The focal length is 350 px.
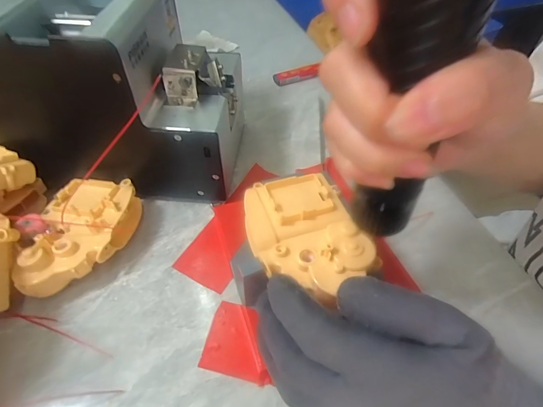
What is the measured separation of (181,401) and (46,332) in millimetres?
108

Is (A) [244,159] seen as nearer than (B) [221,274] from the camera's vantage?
No

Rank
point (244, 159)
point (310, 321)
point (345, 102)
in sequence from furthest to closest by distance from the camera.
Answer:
1. point (244, 159)
2. point (310, 321)
3. point (345, 102)

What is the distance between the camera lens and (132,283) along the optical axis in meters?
0.265

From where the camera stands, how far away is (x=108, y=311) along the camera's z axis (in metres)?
0.251

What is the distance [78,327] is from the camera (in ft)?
0.799

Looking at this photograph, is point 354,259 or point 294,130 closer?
point 354,259

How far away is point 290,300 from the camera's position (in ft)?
0.561

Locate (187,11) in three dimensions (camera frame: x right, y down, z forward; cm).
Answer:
(-13.8, -31.5, 57.2)

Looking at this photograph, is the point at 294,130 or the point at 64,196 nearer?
the point at 64,196

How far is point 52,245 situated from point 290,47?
0.424 m

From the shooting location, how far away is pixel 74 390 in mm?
217

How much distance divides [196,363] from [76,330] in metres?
0.089

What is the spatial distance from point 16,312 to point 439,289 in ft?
1.017

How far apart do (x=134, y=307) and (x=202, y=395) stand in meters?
0.080

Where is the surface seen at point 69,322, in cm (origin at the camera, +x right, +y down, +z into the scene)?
(-14.2, 8.4, 24.6)

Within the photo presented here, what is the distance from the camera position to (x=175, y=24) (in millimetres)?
311

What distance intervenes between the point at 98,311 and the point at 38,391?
55 mm

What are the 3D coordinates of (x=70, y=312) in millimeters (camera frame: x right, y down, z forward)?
(-145, 78, 251)

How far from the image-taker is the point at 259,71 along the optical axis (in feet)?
1.538

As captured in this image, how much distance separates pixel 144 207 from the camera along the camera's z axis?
1.032 ft

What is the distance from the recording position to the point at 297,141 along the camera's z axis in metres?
0.376

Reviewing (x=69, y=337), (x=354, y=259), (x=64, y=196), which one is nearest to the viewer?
(x=354, y=259)
